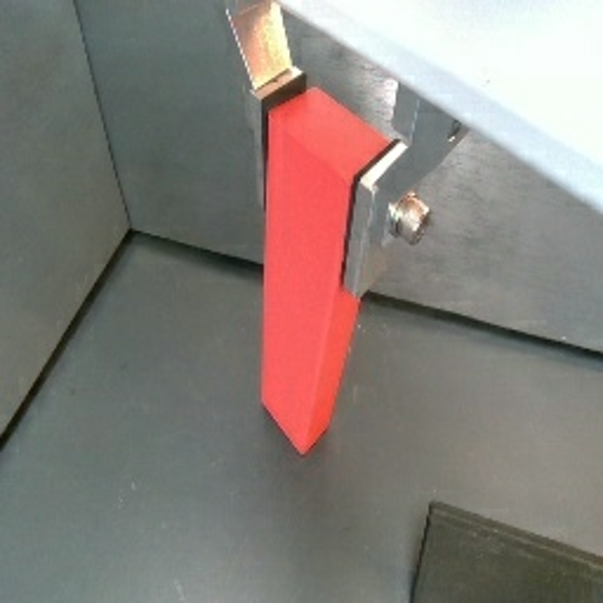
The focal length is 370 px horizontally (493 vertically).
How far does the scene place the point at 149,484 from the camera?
218 millimetres

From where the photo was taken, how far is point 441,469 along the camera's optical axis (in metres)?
0.223

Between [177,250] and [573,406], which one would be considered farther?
[177,250]

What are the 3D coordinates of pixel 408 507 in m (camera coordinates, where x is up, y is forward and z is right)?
(-0.088, 0.212, 0.066)

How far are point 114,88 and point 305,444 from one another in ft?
0.896

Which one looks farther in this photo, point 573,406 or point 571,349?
point 571,349

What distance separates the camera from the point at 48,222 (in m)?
0.267

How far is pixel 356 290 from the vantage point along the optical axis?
0.141 metres

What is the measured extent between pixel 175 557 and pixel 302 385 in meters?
0.098

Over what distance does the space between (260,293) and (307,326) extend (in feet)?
0.408

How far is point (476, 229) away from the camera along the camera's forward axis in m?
0.263

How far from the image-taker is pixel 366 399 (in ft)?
0.809

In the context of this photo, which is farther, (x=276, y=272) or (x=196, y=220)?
(x=196, y=220)

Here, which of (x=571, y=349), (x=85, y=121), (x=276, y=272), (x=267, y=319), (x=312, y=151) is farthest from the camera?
(x=85, y=121)

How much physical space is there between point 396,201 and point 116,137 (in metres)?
0.282

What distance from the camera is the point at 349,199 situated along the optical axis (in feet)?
0.403

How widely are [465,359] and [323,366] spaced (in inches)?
5.30

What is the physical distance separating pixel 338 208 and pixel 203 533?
0.157 metres

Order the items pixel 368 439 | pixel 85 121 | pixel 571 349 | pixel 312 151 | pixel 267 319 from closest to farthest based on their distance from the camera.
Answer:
pixel 312 151 → pixel 267 319 → pixel 368 439 → pixel 571 349 → pixel 85 121

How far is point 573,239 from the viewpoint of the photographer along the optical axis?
0.250 m

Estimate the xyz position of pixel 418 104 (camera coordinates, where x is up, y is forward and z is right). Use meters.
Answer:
(0.040, 0.097, 0.033)

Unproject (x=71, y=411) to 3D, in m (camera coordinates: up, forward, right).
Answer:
(-0.053, 0.240, -0.146)

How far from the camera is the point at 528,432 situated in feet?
0.774
